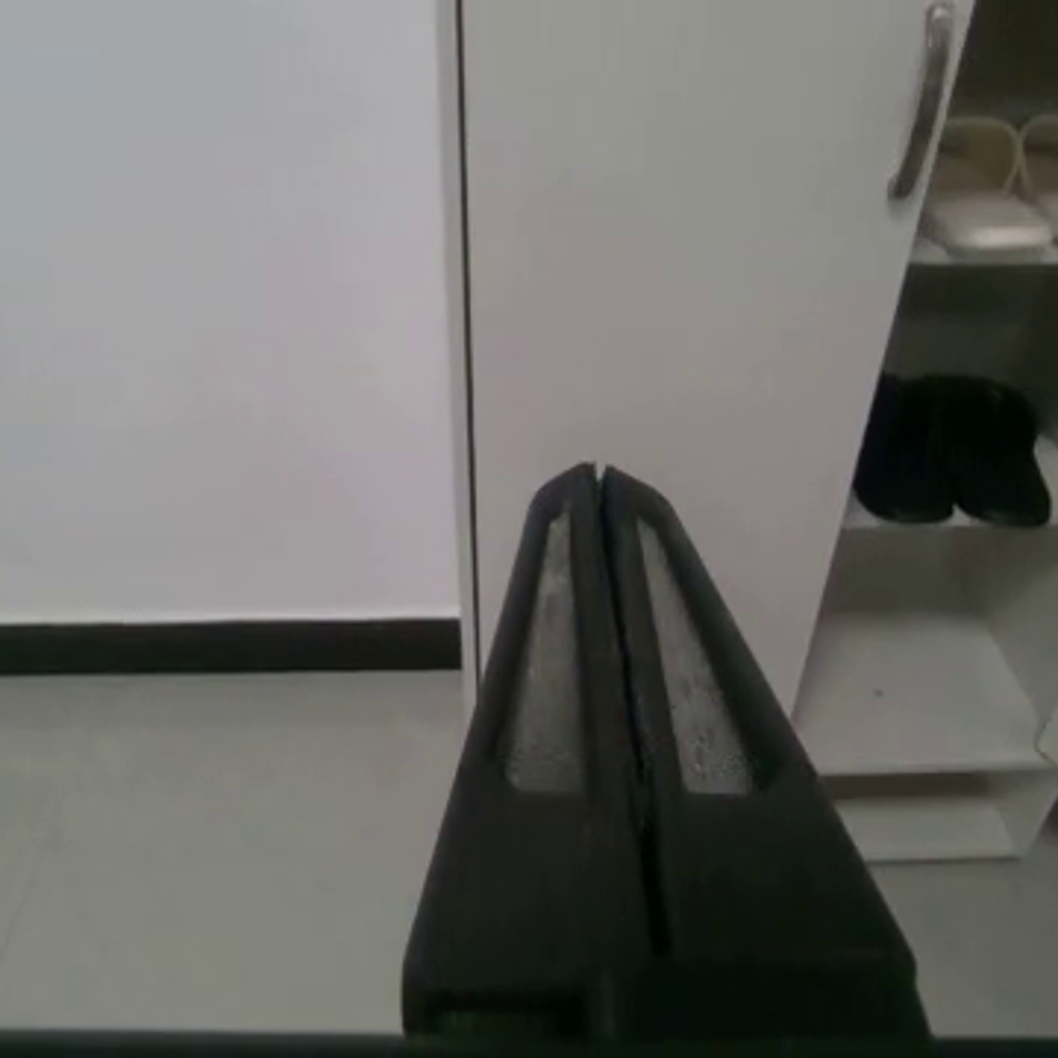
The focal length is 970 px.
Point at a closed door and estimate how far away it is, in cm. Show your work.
Pixel: (686, 383)
Edge pixels: (471, 357), (883, 357)
Apparent size = 883 - 471 = 412 px
Physical size ≈ 22.1 cm
Distance from the camera = focal length × physical size / apparent size = 970 × 22.1 / 412 = 52.0 cm
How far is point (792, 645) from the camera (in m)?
0.65
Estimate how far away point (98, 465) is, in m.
0.83
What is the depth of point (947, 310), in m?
0.77
